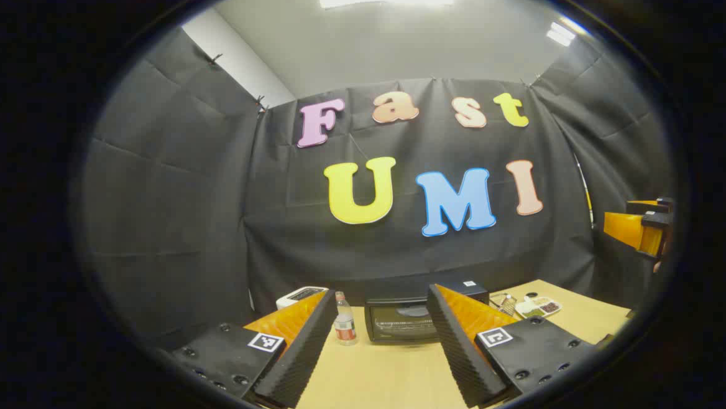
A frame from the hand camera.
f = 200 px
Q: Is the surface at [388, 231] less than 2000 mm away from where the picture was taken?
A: yes
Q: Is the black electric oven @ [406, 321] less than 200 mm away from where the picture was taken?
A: no
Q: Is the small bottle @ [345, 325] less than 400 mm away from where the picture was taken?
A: no
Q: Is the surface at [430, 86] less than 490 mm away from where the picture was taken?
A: no
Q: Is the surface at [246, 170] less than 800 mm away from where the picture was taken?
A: no
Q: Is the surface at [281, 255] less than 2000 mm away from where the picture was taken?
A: yes
